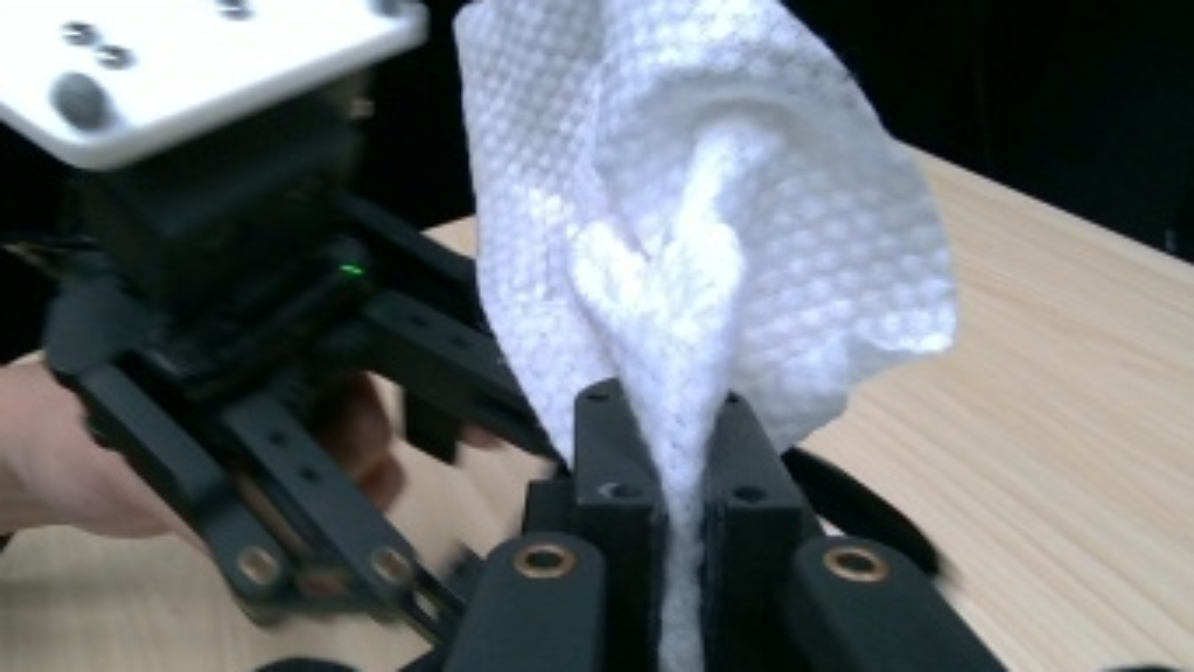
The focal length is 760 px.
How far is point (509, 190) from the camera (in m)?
0.131
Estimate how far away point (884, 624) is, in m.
0.061
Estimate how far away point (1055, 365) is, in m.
0.363
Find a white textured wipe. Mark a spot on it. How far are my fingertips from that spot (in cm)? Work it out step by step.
Where the fingertips would meet: at (637, 425), depth ≈ 11.2 cm
White textured wipe: at (716, 250), depth ≈ 9.2 cm
Forward = object depth - fingertip depth = 9.2 - 11.2 = -2.0 cm
Right of the fingertips ≈ 0.8 cm
Down from the fingertips ≈ -2.2 cm
Distance = sqrt(forward^2 + right^2 + down^2) = sqrt((-2.0)^2 + 0.8^2 + (-2.2)^2) = 3.1 cm
